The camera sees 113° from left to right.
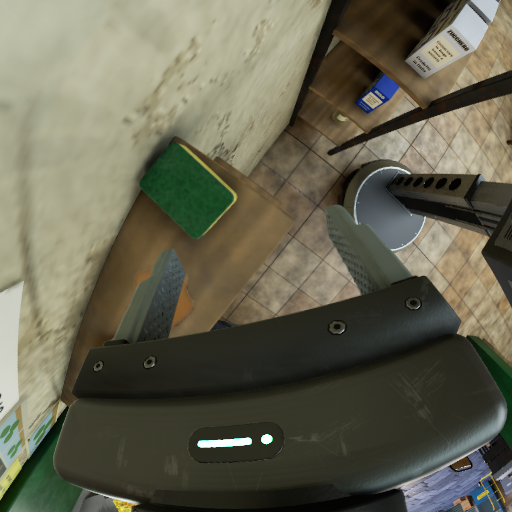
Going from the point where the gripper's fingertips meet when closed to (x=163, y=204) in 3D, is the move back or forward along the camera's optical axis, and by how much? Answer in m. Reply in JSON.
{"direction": "forward", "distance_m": 0.112}

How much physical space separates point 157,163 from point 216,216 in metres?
0.088

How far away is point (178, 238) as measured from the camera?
30.7 cm

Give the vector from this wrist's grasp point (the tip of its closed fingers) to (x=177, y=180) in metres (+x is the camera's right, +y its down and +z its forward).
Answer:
(-0.080, -0.071, 0.104)

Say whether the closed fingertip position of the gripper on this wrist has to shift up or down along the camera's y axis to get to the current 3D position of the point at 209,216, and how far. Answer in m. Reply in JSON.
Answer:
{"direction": "up", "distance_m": 0.033}

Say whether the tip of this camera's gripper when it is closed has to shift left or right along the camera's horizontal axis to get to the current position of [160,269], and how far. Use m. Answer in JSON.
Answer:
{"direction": "left", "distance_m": 0.049}

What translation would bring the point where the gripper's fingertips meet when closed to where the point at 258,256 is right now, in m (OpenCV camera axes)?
(0.006, 0.009, 0.156)

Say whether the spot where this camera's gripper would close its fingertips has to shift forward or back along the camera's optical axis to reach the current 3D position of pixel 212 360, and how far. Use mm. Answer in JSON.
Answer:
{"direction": "back", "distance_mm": 93}

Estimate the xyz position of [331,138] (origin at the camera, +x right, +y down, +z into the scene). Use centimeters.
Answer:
(37.5, -58.3, 115.5)

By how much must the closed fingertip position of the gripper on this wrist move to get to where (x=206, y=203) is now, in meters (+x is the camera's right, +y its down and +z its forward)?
(-0.049, -0.046, 0.110)

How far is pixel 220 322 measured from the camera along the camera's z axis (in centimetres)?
181.3

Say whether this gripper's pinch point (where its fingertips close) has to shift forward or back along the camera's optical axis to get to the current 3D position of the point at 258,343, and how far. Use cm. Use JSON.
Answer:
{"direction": "back", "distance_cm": 9.2}

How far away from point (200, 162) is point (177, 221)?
69mm

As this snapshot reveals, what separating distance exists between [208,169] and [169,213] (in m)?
0.064

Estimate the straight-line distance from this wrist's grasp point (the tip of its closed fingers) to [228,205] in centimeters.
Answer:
12.1

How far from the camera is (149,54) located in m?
0.134

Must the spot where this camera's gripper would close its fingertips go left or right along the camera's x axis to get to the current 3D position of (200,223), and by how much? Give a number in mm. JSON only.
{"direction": "left", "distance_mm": 56}

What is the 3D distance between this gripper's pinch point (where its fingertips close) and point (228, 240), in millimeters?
156

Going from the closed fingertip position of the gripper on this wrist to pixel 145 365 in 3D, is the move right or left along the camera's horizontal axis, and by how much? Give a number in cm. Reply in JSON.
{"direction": "left", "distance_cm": 2.7}

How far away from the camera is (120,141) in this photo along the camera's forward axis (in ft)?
0.613
